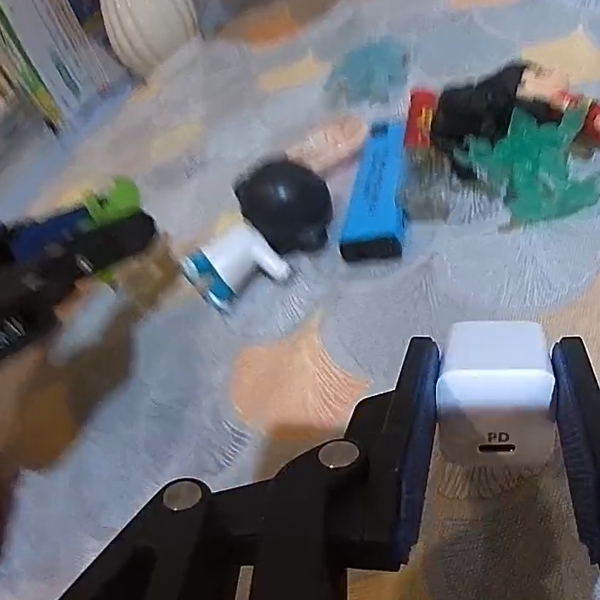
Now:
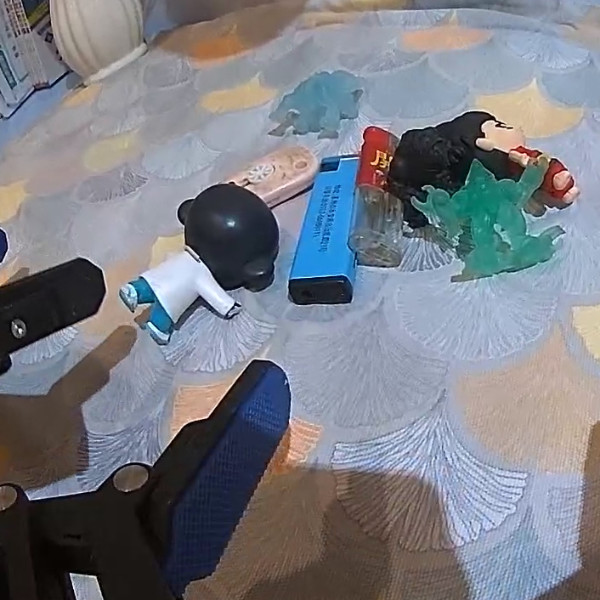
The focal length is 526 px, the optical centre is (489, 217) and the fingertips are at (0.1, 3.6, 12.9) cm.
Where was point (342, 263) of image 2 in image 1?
[391, 221]
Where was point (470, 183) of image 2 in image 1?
[512, 132]
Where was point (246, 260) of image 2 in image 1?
[298, 227]
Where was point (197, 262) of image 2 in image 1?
[253, 232]
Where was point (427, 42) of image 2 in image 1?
[473, 0]
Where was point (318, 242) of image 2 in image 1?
[367, 204]
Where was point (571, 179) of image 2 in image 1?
out of view
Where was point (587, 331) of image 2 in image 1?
out of view
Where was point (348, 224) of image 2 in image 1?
[396, 184]
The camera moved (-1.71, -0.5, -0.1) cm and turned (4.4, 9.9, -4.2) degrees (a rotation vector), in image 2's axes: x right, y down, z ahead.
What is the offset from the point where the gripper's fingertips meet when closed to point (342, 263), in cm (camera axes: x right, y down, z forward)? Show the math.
In image 1: (391, 221)
Lens distortion: small
Without the rotation = (391, 221) rotated by (-4.4, -9.9, 4.2) degrees = (291, 252)
Shift in x = 291 - 342 = -51 px
Pixels from centre = 291 - 489 = -198 px
Depth = (focal length · move right - pixels from centre · move ahead) / shift = (526 · (-1.71) - (-198) · (-0.1)) / (-51) = (-899.46 - 19.8) / (-51) = -919.26 / (-51) = 18.0 cm
Right of the camera ≈ -5.2 cm
Down from the camera ≈ 1.6 cm
From the fingertips = (right, down, depth) - fingertips = (-5.2, 1.6, 18.0) - (0.1, 3.6, 12.9) = (-5.3, -2.0, 5.1) cm
Would the fingertips close on that exact spot? no
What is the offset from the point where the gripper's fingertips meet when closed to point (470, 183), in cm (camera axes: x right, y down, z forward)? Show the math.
In image 1: (512, 132)
Lens distortion: small
Without the rotation = (512, 132) rotated by (-4.4, -9.9, 4.2) degrees = (426, 171)
Shift in x = 426 - 470 = -44 px
Pixels from centre = 426 - 489 = -63 px
Depth = (focal length · move right - pixels from centre · move ahead) / shift = (526 · (-1.71) - (-63) · (-0.1)) / (-44) = (-899.46 - 6.3) / (-44) = -905.76 / (-44) = 20.6 cm
Right of the camera = (x - centre x) · depth / focal length = (470 - 489) · 20.6 / 526 = -0.7 cm
Down from the camera = (y - centre y) · depth / focal length = (183 - 217) · 20.6 / 526 = -1.3 cm
From the fingertips = (right, down, depth) - fingertips = (-0.7, -1.3, 20.6) - (0.1, 3.6, 12.9) = (-0.8, -4.9, 7.7) cm
Would the fingertips close on that exact spot? no
